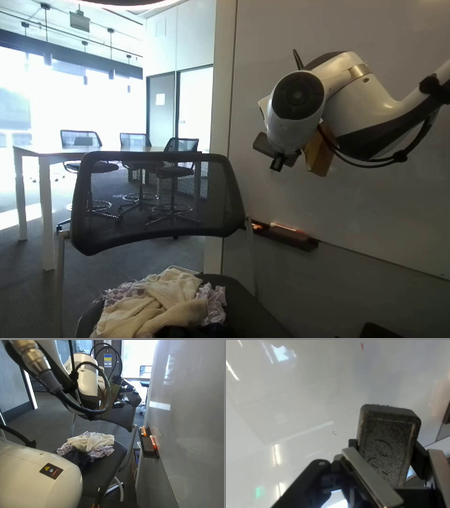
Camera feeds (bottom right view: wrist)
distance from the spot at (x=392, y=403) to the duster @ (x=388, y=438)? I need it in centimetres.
23.3 cm
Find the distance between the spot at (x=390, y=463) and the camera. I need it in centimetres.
14.6 cm
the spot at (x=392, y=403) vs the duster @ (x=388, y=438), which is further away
The spot at (x=392, y=403)
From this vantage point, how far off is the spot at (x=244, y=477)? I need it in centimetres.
37.1 cm
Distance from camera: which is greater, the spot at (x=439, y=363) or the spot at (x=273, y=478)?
The spot at (x=273, y=478)
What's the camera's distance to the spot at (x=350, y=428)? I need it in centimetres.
36.0 cm
